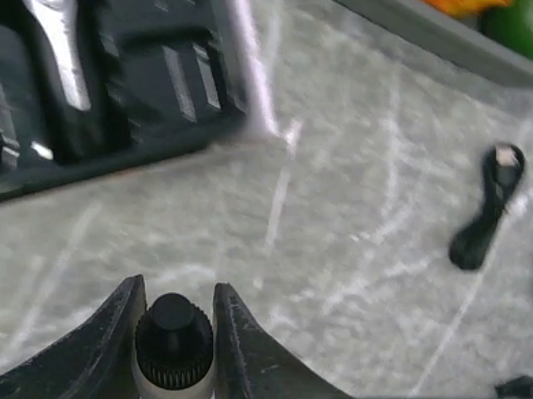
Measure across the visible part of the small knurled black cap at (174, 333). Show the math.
True size: about 2.2 cm
Endpoints: (174, 294), (174, 390)
Size in pixels = 390 - 294 = 96 px
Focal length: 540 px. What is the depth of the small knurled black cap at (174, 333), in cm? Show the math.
Distance from the camera = focal length * true size / size in pixels = 540 * 2.2 / 96 = 12.4 cm
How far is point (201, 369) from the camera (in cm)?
12.2
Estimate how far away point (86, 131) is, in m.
0.28
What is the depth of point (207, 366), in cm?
12.4
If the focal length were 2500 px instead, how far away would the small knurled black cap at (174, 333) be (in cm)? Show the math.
Distance from the camera = focal length * true size / size in pixels = 2500 * 2.2 / 96 = 57.3 cm
